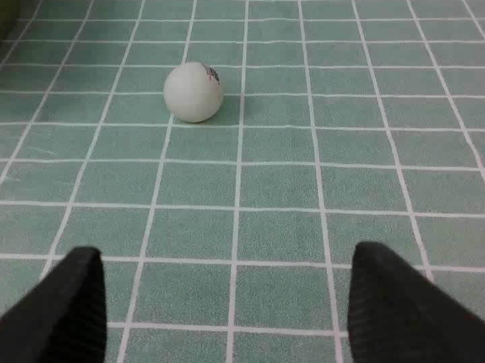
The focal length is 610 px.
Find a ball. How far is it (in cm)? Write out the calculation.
Pixel: (194, 92)
Opposite edges: (181, 63), (204, 121)
Size in pixels = √((204 - 181)² + (121 - 63)²) = 62 px
Real size ≈ 4.2 cm
Depth = focal length × real size / size in pixels = 610 × 4.2 / 62 = 41.3 cm
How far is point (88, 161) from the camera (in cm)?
39.0
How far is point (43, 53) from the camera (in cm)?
50.7
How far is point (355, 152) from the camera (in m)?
0.387
